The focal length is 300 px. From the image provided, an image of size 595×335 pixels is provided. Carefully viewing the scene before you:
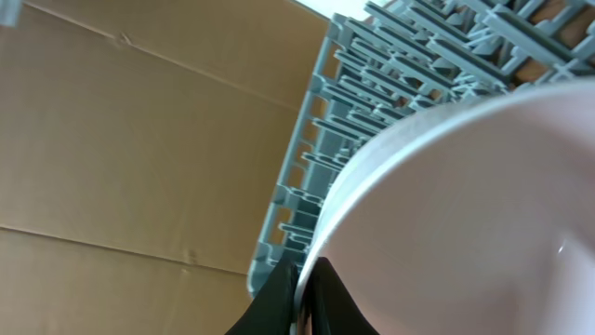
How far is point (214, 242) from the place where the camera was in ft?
2.102

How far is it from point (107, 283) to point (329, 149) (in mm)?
501

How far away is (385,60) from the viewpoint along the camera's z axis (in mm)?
411

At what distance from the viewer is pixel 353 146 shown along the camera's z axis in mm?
473

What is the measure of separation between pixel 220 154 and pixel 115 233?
251mm

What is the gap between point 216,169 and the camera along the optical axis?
2.065 ft

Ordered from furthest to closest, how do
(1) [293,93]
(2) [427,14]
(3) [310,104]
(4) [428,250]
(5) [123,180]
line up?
(1) [293,93]
(5) [123,180]
(3) [310,104]
(2) [427,14]
(4) [428,250]

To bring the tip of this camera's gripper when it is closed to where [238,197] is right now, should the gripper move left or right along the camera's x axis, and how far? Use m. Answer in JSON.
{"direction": "left", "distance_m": 0.131}

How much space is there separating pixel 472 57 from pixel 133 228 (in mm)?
616

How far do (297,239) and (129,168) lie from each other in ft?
1.214

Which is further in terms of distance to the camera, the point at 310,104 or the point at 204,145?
the point at 204,145

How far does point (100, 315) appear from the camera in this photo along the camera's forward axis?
0.583m

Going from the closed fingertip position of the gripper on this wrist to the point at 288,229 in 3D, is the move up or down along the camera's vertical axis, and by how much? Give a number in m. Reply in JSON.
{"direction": "down", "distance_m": 0.055}

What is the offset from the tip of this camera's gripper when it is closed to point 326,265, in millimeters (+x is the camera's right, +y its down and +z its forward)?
(9, -6, -10)

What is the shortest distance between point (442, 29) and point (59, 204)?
663 millimetres

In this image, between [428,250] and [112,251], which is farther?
[112,251]

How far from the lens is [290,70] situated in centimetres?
66.3

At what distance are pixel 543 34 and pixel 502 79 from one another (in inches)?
2.36

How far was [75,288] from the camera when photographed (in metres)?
0.564

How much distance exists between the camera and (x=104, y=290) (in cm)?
58.1

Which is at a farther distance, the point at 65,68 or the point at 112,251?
the point at 112,251

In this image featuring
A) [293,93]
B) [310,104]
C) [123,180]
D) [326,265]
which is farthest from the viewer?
[293,93]

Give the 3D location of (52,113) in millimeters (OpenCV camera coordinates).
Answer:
(-436, -97, 527)

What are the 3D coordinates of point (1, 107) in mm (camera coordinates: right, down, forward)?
(-502, -102, 503)

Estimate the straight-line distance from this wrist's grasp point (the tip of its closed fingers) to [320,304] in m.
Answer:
0.030

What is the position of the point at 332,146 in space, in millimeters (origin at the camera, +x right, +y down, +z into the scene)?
(54, -35, 500)

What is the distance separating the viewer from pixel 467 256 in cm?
13.5
